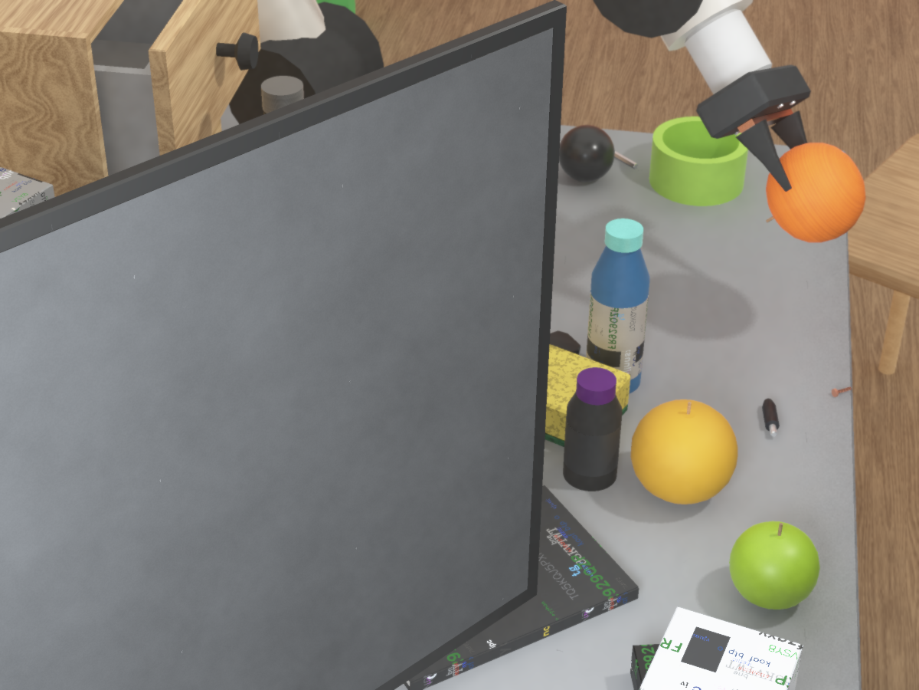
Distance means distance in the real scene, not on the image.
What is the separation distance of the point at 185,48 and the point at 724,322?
56.5 cm

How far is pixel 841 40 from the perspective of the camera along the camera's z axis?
3.925 m

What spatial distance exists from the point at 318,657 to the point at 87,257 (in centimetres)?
30.7

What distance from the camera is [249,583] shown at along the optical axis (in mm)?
803

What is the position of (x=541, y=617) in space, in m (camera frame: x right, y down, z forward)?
(0.058, 0.191, 1.171)

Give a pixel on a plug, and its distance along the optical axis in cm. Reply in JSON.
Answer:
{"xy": [770, 416], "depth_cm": 135.5}

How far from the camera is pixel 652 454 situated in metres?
1.248

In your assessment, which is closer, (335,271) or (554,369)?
(335,271)

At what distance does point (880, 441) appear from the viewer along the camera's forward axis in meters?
2.727

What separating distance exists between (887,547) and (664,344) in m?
1.207

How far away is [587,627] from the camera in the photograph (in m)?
1.179

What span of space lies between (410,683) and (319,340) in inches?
16.93

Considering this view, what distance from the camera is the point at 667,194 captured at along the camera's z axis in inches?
64.87

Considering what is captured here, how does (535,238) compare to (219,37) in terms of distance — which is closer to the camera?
(535,238)

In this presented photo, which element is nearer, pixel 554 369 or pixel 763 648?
pixel 763 648

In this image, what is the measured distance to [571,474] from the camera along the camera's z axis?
4.249 feet

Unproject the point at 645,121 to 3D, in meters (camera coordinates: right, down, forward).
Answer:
(0.402, -0.481, 3.596)

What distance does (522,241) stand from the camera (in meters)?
0.830
